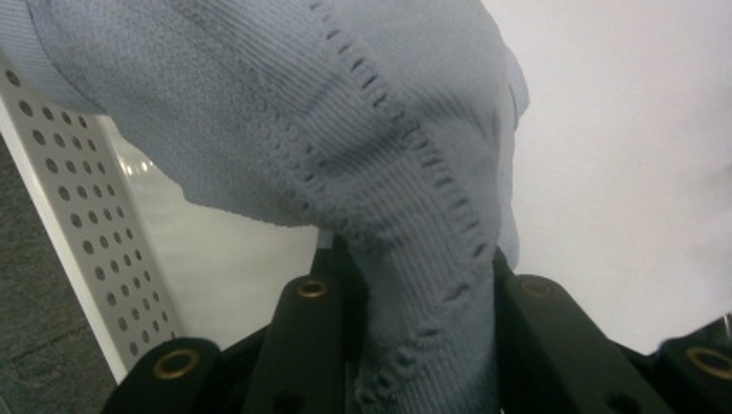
- So how far away from us is the point at x=137, y=333 in this picture (cm)? Tell me briefly.
- Around 21.1 cm.
- Say the depth of the point at x=565, y=152. (in cm) Tell me briefly.
- That's 33.9 cm.
- Estimate how far the point at x=283, y=19 lies from the point at x=123, y=25 in the physical scene. (in cm) Tell me briefly.
- Close to 3.3 cm.
- The point at x=123, y=25 is how far from the camera (cm)? Tell me briefly.
- Roughly 7.4 cm from the viewpoint.
- Work out how far the point at x=565, y=152 is from the point at x=209, y=256. (in cm) Tell me briefly.
- Around 31.5 cm.
- Tell me the distance between the point at x=137, y=333 and the point at x=135, y=21. (in cm) Tell me briefly.
- About 19.5 cm.
